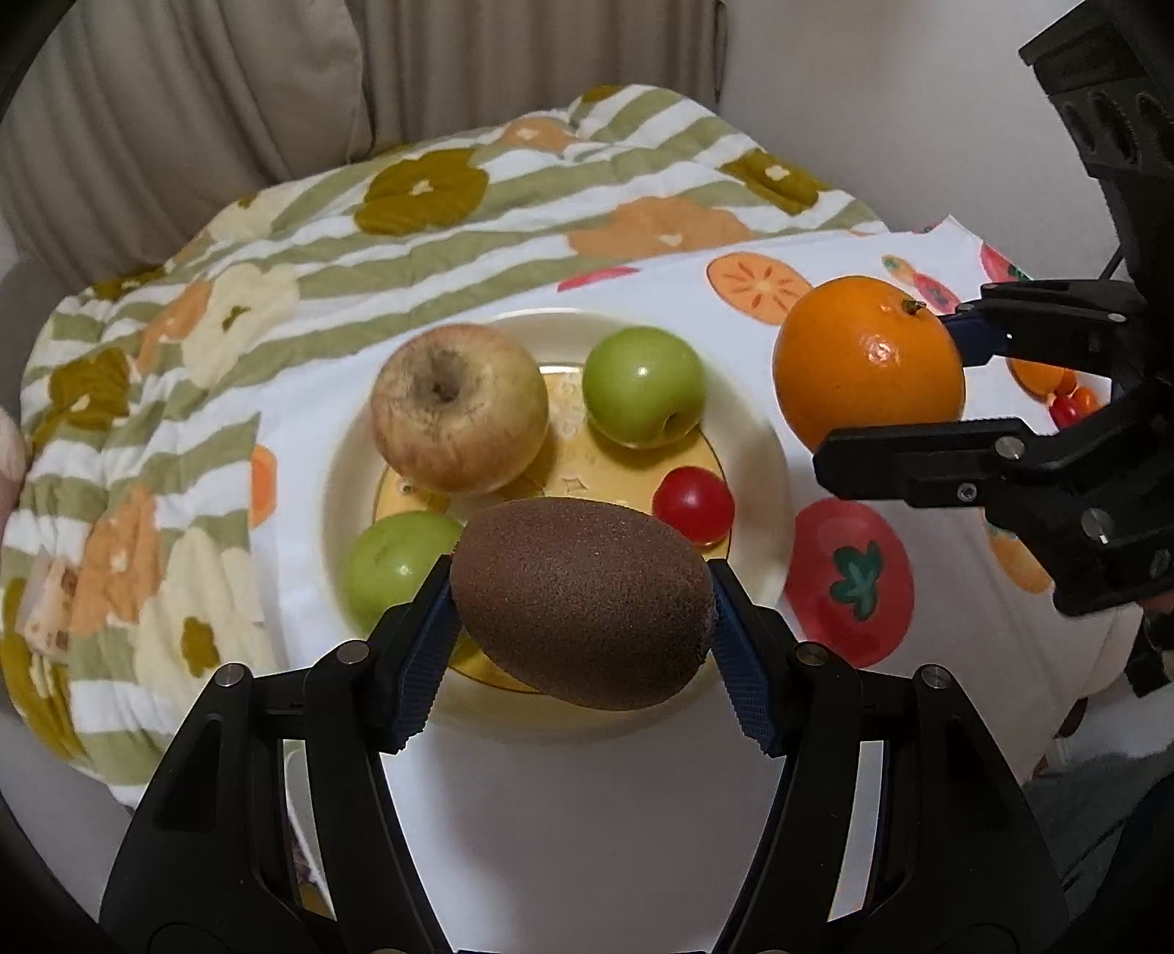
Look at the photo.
If a scanner swept across the photo starting from its right edge, which would it reach first, the orange at (862, 356) or the brown kiwi at (588, 601)? Format: JSON -> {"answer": "the orange"}
If a scanner moves across this frame left to right, which of the orange at (862, 356) or the green apple at (642, 376) gets scanned earlier? Format: JSON -> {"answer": "the green apple"}
Which would a tape measure from the camera show a bigger reading for, the orange at (862, 356) or the green apple at (642, 376)? Format: JSON -> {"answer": "the green apple"}
